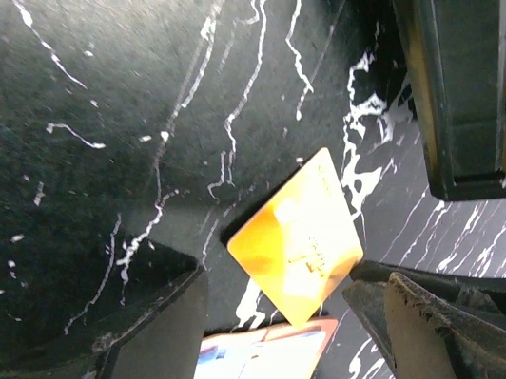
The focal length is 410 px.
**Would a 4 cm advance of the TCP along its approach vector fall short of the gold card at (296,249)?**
no

